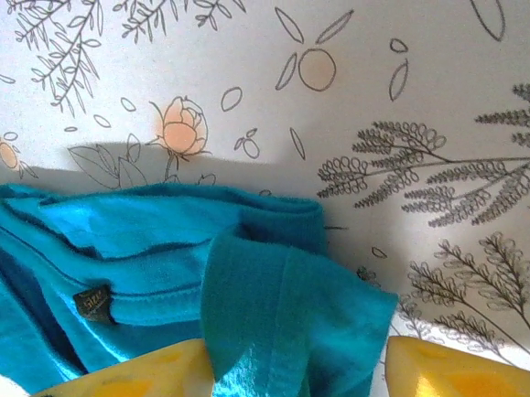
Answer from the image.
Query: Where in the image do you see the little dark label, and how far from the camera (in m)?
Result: (92, 303), 0.130 m
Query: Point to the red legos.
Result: not in the image
